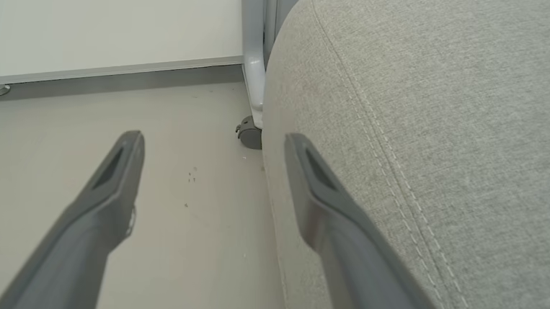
depth of the seat at pixel (460, 108)
In cm, please.

21.9

From the grey post at pixel (254, 9), how far is the seat at pixel (460, 108)? In cm, please.

49.7

the point at (240, 225) vs the grey post at pixel (254, 9), which is further away

grey post at pixel (254, 9)

Please report the distance between the lens and the point at (6, 1). In cm, please.

52.7

how far past the point at (401, 0) is the point at (88, 150), depth-wise
In cm, please.

31.7

distance camera the point at (144, 49)
In cm, please.

65.8

